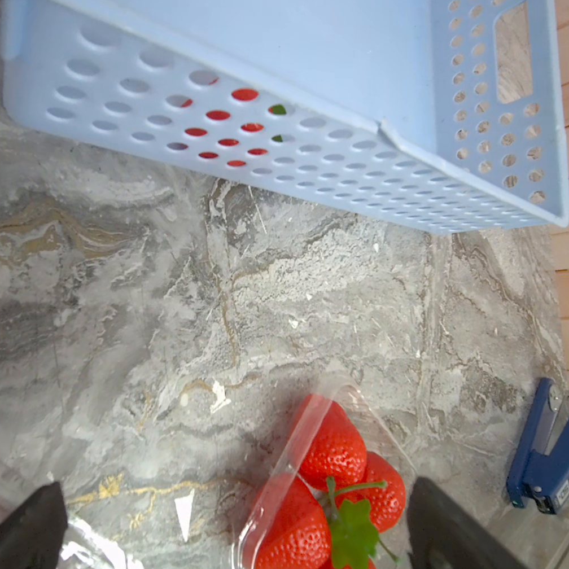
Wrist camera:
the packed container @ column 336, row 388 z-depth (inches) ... 9.1
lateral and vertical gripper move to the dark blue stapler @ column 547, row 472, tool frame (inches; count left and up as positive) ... -11.2, -8.4
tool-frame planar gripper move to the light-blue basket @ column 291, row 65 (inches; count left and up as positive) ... -1.3, +3.7
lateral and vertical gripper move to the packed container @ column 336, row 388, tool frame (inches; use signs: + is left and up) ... -2.4, -2.8
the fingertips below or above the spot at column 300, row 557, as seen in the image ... above
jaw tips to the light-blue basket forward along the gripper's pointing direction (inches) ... 7.5
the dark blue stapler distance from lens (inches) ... 13.6
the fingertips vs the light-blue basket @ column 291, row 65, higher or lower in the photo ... lower
